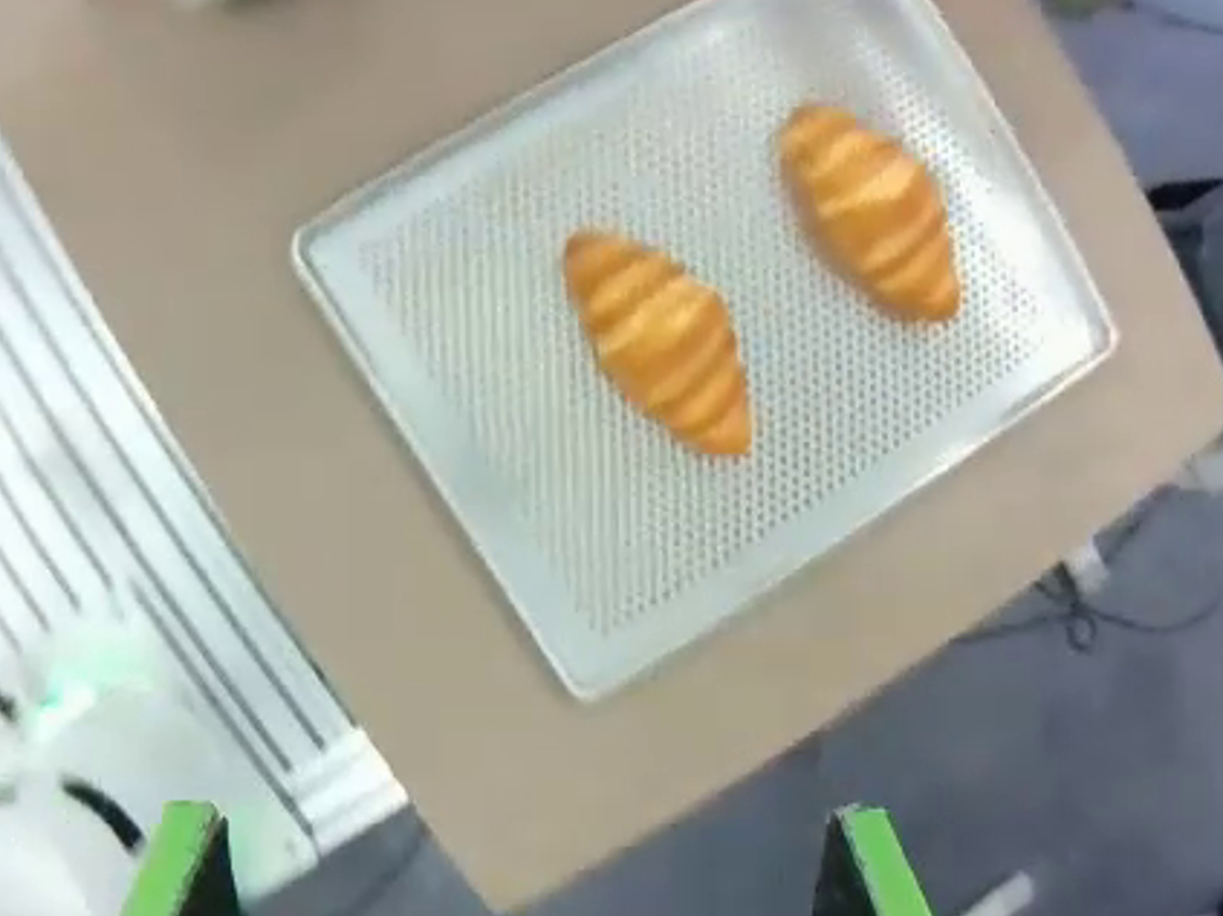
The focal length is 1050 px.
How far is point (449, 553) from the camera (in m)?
0.57
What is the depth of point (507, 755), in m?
0.59
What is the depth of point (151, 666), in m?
0.69
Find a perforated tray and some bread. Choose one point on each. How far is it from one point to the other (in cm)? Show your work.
Perforated tray: at (625, 541), depth: about 57.8 cm
Bread: at (663, 339), depth: about 52.2 cm
Difference across the image: about 10.5 cm
Depth difference = 57.8 - 52.2 = 5.6 cm
Straight-line distance = sqrt(difference across the image^2 + depth difference^2) = sqrt(10.5^2 + 5.6^2) = 11.9 cm
